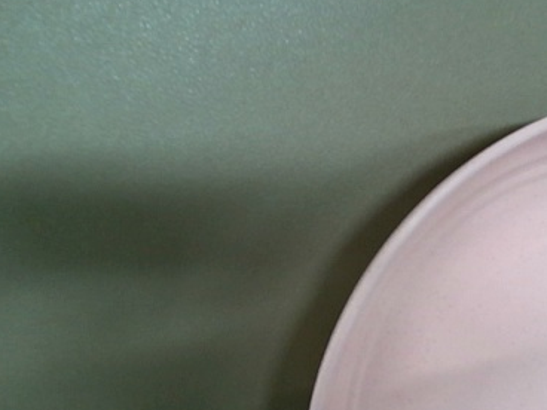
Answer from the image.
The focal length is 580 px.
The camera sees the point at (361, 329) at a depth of 150 mm.
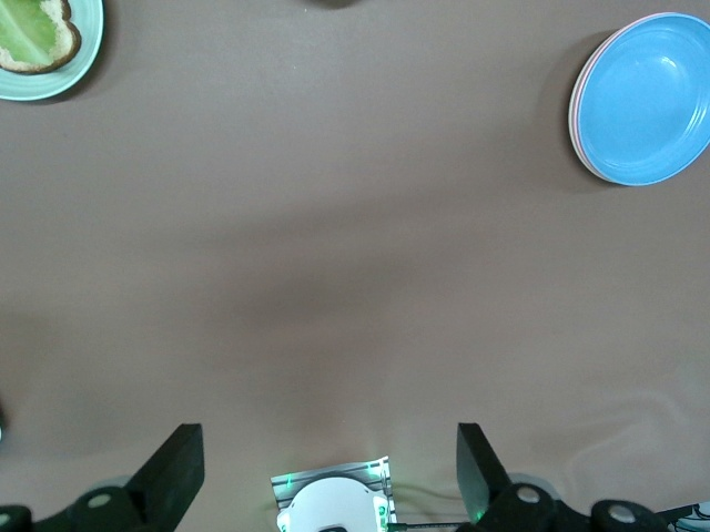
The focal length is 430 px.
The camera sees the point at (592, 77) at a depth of 537 mm.
